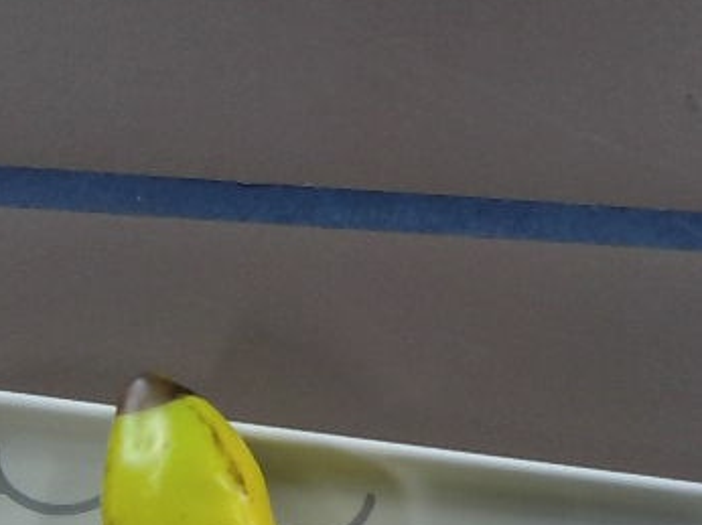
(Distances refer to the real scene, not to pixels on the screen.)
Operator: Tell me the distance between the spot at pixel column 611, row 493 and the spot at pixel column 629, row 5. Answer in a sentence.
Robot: The straight-line distance between the spot at pixel column 611, row 493 and the spot at pixel column 629, row 5 is 0.120 m.
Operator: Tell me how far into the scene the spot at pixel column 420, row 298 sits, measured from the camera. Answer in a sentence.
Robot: From where the picture was taken, the spot at pixel column 420, row 298 is about 0.220 m away.
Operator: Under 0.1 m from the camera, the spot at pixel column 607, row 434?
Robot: No.
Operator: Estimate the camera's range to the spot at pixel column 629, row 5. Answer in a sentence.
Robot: The camera's distance to the spot at pixel column 629, row 5 comes out to 0.238 m.
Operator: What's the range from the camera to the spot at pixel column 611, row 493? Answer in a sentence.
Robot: The estimated depth of the spot at pixel column 611, row 493 from the camera is 0.205 m.
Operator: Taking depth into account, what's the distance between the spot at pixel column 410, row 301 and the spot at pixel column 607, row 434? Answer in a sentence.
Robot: As the crow flies, the spot at pixel column 410, row 301 to the spot at pixel column 607, row 434 is 0.055 m.
